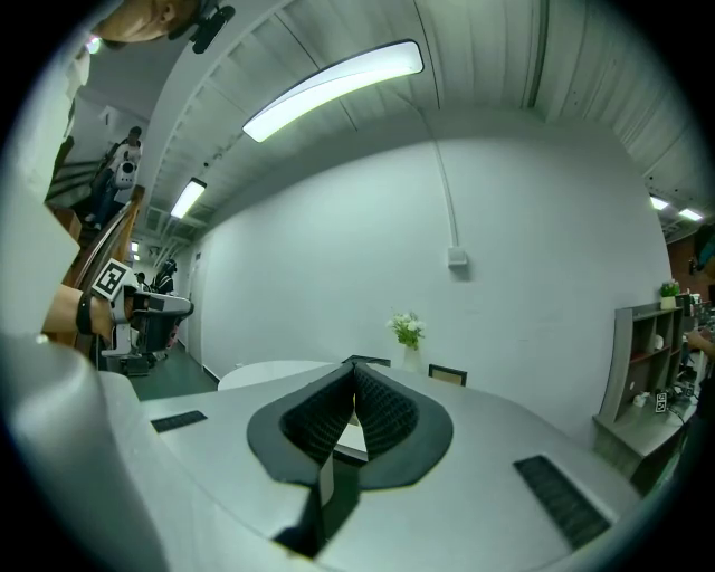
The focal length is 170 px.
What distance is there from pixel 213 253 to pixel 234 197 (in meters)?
0.894

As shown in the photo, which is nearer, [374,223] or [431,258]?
[431,258]

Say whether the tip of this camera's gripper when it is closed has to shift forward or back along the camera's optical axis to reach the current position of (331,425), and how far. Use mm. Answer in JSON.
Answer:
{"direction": "back", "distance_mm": 27}

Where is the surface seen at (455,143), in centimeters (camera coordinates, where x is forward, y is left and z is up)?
(81.6, -63.9, 91.6)

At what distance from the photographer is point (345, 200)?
43.45 inches

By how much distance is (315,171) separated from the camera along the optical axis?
1295 millimetres

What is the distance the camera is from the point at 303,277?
1171mm

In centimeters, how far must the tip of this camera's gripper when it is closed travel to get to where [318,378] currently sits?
2.3

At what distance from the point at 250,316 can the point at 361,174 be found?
1521mm

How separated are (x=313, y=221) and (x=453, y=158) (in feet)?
3.446

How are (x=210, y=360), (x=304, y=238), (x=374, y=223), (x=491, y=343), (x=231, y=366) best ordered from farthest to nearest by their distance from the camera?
(x=210, y=360) > (x=231, y=366) > (x=304, y=238) > (x=374, y=223) > (x=491, y=343)

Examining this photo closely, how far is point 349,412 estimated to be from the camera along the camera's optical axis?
9.9 centimetres

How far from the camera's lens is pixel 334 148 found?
125.0cm

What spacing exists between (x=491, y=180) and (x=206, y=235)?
3.914 metres

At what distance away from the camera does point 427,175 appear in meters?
0.880

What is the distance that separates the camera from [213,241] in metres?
2.122

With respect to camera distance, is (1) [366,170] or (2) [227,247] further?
(2) [227,247]

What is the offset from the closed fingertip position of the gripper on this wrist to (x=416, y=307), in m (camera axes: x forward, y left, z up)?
(0.718, -0.307, -0.068)

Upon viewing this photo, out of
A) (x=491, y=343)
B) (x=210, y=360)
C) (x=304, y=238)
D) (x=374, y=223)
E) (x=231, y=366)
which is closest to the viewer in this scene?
(x=491, y=343)

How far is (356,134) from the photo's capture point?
116.9cm

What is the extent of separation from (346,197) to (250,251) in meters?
1.137

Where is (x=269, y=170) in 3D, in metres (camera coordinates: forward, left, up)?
(1.663, 1.046, 1.362)

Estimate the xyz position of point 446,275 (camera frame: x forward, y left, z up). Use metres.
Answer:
(0.781, -0.444, 0.042)

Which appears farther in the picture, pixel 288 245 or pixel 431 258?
pixel 288 245

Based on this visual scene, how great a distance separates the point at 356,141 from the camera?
3.791 ft

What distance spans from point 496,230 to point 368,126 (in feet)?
4.317

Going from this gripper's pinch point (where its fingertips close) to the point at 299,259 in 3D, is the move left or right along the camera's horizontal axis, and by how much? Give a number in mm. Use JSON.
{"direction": "left", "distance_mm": 417}
